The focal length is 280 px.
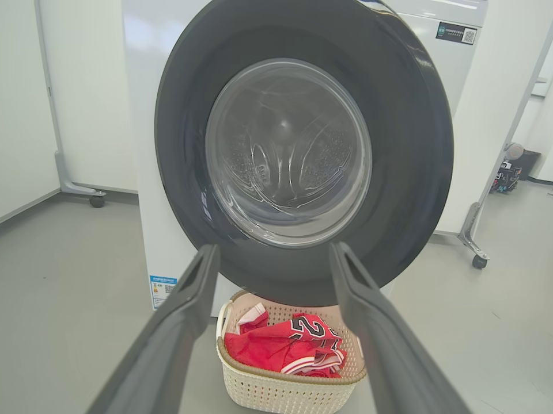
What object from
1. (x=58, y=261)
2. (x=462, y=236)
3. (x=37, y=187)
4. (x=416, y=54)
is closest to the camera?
(x=416, y=54)

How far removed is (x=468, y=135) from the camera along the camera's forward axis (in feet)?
3.904

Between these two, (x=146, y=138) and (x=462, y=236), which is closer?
(x=146, y=138)

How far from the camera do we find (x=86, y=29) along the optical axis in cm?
94.9

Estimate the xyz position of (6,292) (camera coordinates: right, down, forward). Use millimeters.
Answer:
(-655, 208, 635)

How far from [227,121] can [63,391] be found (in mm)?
586

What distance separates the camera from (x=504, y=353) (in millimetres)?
839

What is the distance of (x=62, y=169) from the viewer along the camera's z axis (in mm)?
1127

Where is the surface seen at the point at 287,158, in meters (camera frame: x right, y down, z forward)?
(0.026, -0.102, 0.610)

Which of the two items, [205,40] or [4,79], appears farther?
[4,79]

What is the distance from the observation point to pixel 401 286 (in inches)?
41.64

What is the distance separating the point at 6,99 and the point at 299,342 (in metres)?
1.151

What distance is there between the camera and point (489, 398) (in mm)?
692

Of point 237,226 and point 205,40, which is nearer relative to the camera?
point 205,40

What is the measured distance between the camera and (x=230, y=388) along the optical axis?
0.528m

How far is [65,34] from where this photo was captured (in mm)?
956

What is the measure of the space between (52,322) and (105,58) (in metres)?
0.882

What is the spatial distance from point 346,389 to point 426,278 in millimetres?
838

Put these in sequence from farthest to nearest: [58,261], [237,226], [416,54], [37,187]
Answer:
1. [37,187]
2. [58,261]
3. [237,226]
4. [416,54]

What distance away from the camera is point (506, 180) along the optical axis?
2.569 m

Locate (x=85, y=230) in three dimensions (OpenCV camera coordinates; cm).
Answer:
(-66.0, 8.3, 94.9)

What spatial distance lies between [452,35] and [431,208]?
333mm

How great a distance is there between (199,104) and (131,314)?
0.519 meters
